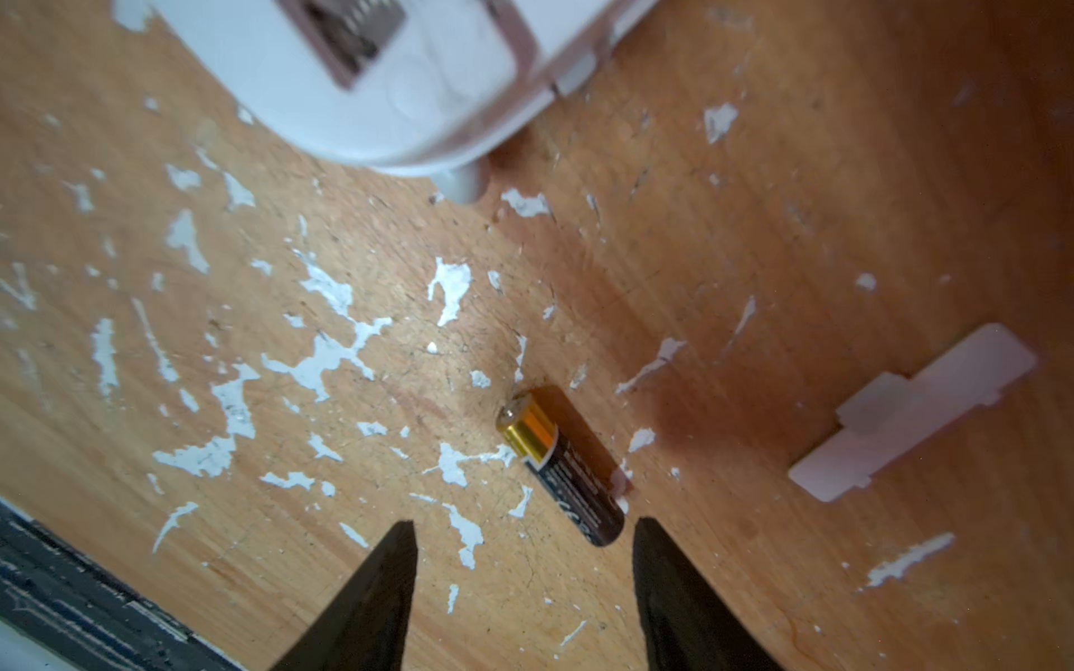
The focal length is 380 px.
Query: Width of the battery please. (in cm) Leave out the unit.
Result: 1.3
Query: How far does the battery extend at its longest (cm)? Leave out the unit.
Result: 5.3
